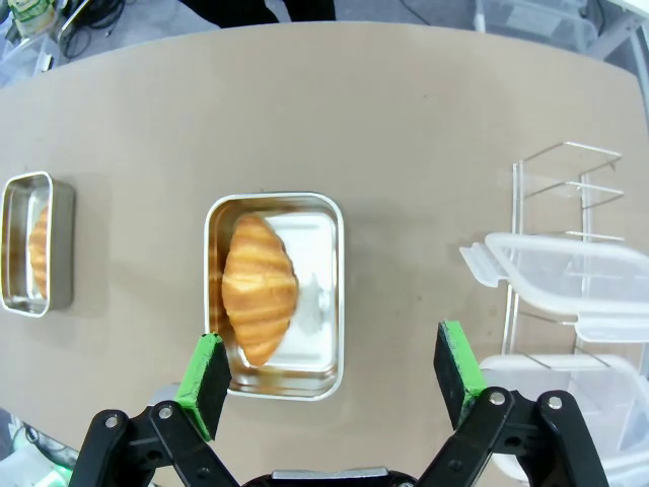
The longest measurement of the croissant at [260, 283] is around 0.146 m.
